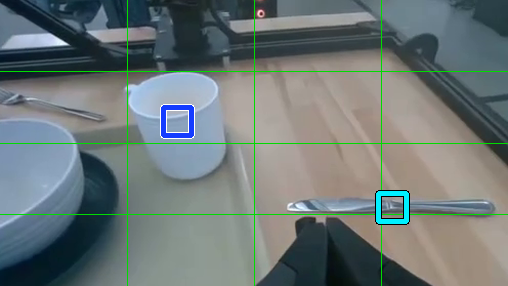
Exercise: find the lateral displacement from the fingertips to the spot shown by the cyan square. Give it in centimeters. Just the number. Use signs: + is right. +9.5
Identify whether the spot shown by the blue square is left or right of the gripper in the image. left
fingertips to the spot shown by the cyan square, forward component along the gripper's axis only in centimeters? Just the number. 22.3
